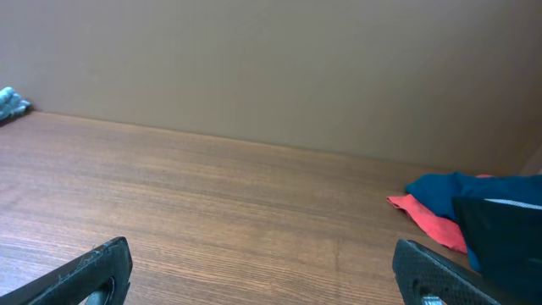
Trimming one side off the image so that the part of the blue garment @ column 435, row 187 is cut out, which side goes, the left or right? right
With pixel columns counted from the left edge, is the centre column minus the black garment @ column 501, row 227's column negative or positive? negative
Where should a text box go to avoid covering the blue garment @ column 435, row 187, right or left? left
